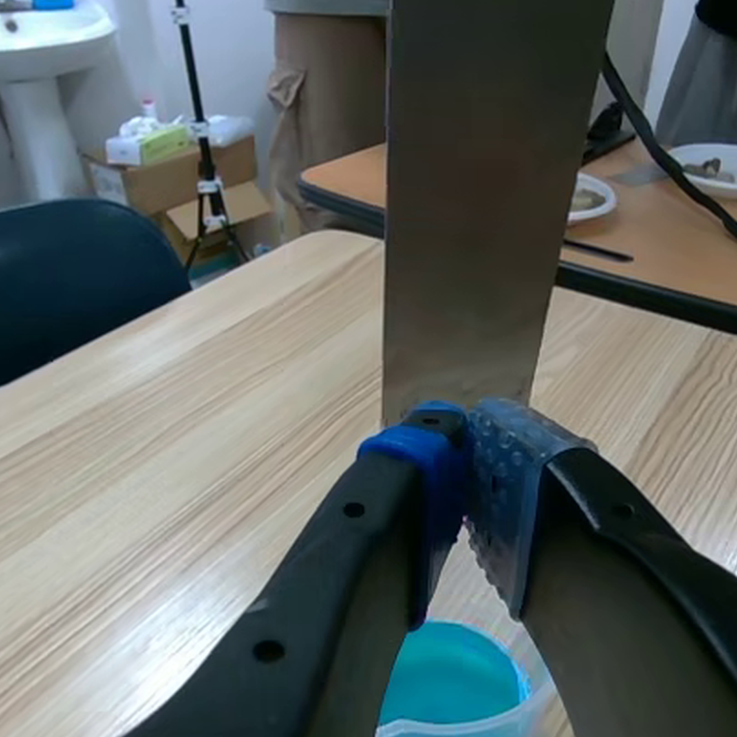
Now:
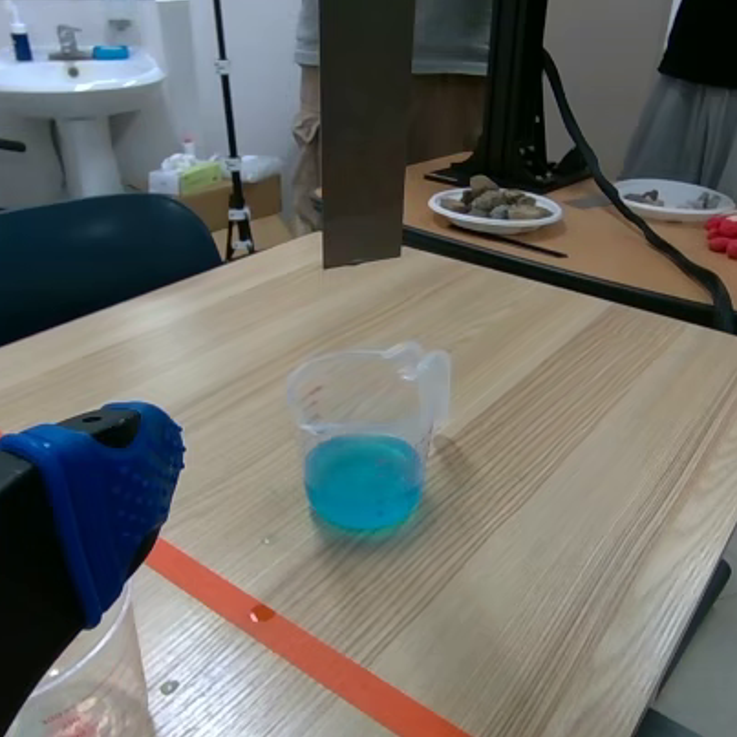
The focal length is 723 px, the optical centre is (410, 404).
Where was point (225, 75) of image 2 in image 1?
[185, 25]
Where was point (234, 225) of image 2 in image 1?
[205, 198]
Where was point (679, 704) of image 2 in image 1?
out of view
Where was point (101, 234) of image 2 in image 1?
[24, 262]
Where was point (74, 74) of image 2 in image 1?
[12, 28]
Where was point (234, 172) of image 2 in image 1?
[202, 138]
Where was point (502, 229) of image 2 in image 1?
hidden
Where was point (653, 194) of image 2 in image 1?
[715, 164]
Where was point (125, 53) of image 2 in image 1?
[69, 2]
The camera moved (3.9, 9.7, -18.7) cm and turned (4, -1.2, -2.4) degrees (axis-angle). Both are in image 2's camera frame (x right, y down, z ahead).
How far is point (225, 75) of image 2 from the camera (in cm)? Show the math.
Same point in image 1: (185, 25)
Lens distortion: small
With the camera's turn undone = (185, 25) rotated by (-4, 1.2, 2.4) degrees = (223, 81)
Shift in y = 81 - 75 = 6 px, too small to triangulate
Estimated depth ≈ 194.7 cm
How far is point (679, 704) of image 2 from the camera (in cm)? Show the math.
Same point in image 1: out of view, so can't triangulate
Estimated depth ≈ 114.4 cm
